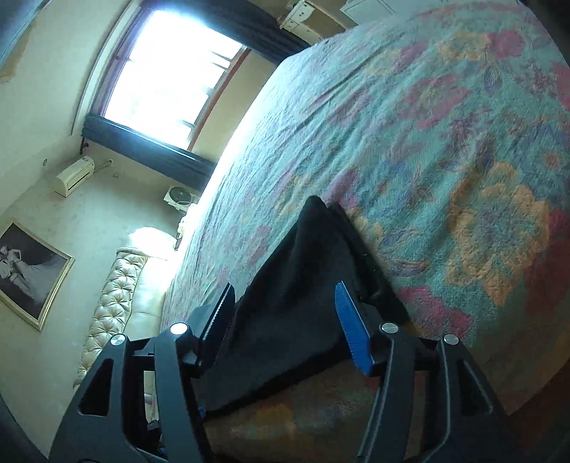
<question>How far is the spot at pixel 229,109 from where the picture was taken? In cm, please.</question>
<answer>Around 276.4 cm.</answer>
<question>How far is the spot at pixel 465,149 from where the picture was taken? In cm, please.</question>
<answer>Around 9.5 cm.</answer>
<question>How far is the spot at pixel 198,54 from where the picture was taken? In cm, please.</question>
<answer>Around 223.1 cm.</answer>
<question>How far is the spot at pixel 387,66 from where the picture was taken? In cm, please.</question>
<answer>Around 19.5 cm.</answer>
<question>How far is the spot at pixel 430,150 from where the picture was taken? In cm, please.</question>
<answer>Around 12.1 cm.</answer>
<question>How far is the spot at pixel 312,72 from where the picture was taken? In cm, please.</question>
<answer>Around 46.2 cm.</answer>
